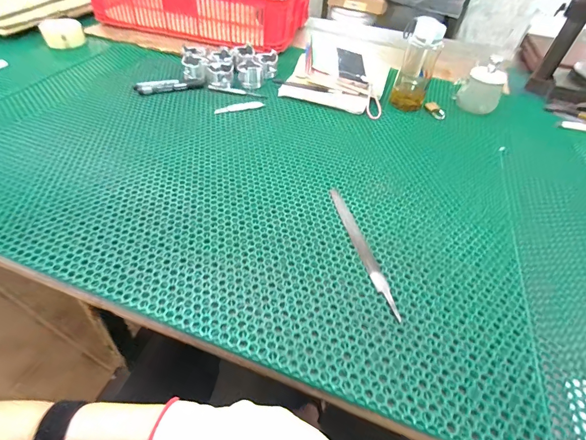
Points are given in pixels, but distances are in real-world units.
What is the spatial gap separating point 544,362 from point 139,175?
63.0 centimetres

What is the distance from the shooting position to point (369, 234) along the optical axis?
507 mm

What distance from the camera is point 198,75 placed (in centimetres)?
79.9

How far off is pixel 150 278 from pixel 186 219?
0.107m

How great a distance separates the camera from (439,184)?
23.85 inches

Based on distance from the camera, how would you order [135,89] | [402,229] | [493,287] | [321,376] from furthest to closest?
[135,89], [402,229], [493,287], [321,376]

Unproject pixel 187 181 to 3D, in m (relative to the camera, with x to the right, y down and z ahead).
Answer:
(-0.176, -0.065, 0.553)

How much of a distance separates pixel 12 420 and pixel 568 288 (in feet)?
2.069

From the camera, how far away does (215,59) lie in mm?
808

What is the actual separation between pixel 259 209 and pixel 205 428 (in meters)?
0.325

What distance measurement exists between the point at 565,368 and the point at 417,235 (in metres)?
0.231

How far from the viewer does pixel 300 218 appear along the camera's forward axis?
0.518 m

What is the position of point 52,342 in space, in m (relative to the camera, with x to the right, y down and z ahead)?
(-0.620, 0.317, 0.858)

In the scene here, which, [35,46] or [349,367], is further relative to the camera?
[35,46]

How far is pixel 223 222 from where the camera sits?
497 millimetres

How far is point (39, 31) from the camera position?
885 millimetres

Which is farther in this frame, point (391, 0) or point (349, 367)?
point (391, 0)

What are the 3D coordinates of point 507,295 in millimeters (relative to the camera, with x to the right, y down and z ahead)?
(287, 100, 447)

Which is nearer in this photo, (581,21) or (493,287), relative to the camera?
(493,287)

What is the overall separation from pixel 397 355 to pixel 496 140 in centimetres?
58.2

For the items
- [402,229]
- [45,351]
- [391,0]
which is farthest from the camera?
[391,0]

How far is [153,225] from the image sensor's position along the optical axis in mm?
481

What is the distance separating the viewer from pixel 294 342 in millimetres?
382
